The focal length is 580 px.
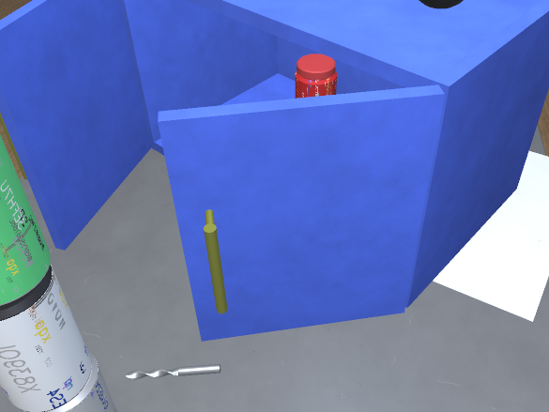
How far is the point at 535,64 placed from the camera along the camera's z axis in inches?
24.52

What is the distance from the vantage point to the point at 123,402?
598 millimetres

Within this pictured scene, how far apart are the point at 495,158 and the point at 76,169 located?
51.5cm

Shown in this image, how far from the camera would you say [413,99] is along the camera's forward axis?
46.8cm

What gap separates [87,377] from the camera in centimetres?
47.4

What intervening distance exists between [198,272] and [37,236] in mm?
207

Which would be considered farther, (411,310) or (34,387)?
(411,310)

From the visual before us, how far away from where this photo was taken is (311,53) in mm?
967

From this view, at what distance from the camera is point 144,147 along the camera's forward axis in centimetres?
89.8

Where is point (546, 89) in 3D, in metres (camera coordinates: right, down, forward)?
(0.338, -0.144, 0.703)

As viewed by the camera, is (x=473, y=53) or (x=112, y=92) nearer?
(x=473, y=53)

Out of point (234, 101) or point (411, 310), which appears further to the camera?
point (234, 101)

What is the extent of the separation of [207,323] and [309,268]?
0.421 ft

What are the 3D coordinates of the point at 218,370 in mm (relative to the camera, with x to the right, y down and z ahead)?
(-59, 172, 612)

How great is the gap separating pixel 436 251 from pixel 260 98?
0.461 meters

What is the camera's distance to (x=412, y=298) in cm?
66.9

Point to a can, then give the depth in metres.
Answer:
(31, 346), 0.406 metres

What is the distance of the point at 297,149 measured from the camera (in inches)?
19.14
